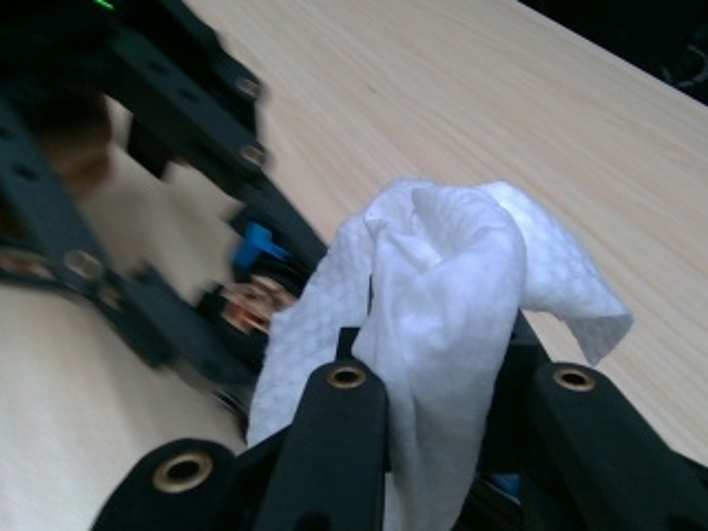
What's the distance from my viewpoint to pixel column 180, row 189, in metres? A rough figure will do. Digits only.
0.24
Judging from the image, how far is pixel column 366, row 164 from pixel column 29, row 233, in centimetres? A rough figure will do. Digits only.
18
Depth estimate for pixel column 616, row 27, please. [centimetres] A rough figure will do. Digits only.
135
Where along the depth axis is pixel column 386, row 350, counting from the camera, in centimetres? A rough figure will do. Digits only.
7
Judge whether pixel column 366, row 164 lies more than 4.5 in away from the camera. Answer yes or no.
Yes.
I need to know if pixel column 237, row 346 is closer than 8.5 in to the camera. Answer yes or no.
Yes.
